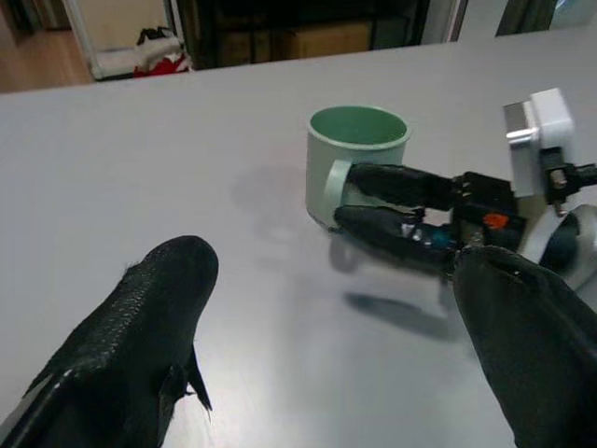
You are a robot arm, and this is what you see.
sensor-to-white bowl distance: Not visible.
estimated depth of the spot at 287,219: 329 millimetres.
